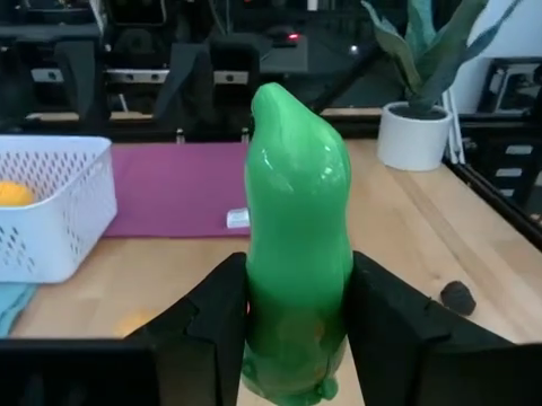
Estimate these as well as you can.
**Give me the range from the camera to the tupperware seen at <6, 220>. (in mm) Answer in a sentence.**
Along the camera's viewing axis, the tupperware seen at <6, 220> is 266 millimeters out.

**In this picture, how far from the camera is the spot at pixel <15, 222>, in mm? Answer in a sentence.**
The distance between the lens and the spot at pixel <15, 222> is 267 millimeters.

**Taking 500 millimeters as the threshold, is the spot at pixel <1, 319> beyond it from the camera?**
nope

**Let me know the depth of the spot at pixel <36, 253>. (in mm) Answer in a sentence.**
Seen from the camera, the spot at pixel <36, 253> lies at a depth of 284 millimeters.

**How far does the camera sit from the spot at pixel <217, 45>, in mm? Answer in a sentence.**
The depth of the spot at pixel <217, 45> is 276 millimeters.

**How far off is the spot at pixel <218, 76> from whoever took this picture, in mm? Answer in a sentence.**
The spot at pixel <218, 76> has a depth from the camera of 290 millimeters.

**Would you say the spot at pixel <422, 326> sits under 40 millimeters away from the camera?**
nope

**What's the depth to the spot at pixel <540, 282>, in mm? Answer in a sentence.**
The camera sees the spot at pixel <540, 282> at a depth of 327 millimeters.

